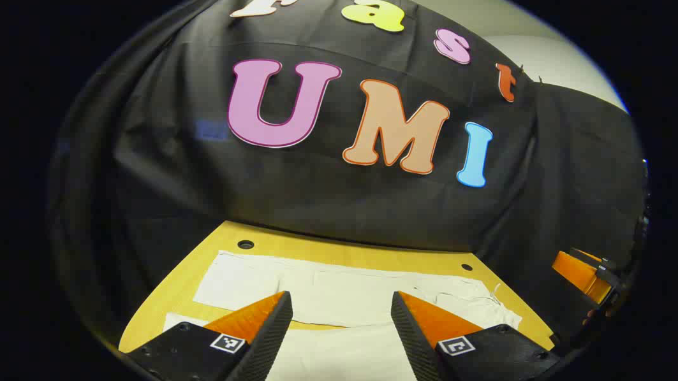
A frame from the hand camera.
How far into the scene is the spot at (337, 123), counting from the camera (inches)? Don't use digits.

twenty-two inches

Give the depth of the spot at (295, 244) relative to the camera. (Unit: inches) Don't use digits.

twenty-four inches

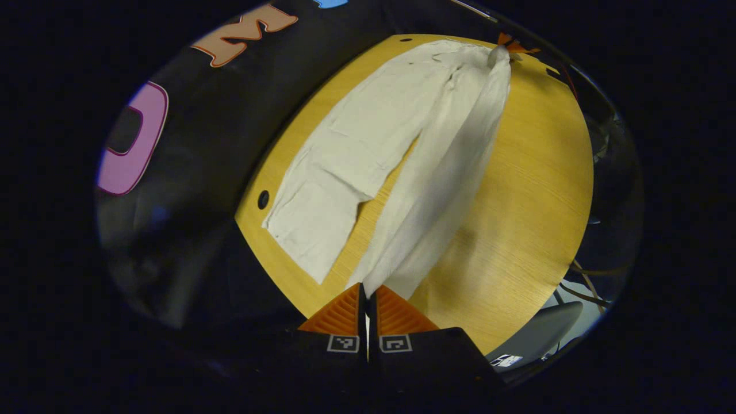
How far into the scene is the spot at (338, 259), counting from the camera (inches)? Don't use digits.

eleven inches

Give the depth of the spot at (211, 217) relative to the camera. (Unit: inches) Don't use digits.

fifteen inches

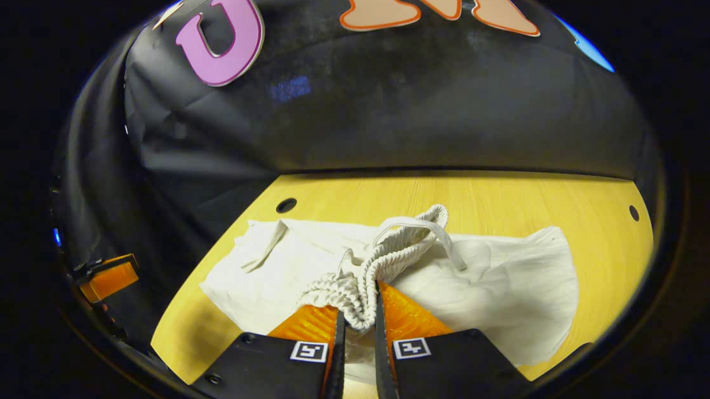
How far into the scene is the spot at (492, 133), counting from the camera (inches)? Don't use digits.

nine inches

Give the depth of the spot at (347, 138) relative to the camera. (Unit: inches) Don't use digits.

twelve inches

